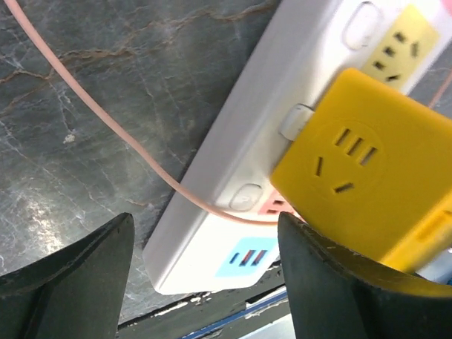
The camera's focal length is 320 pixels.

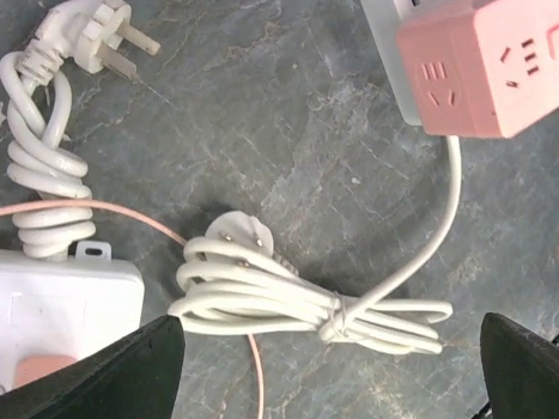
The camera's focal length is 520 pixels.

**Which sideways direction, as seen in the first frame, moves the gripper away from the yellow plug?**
left

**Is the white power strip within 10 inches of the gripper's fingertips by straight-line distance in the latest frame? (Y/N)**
Y.

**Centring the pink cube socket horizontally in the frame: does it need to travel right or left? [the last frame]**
left

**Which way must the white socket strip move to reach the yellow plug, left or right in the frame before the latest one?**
right

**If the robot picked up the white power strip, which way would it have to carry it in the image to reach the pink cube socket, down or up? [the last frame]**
up

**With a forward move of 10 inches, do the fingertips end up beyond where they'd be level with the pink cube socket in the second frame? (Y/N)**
Y.

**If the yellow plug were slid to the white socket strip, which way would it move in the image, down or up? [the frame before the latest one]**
up

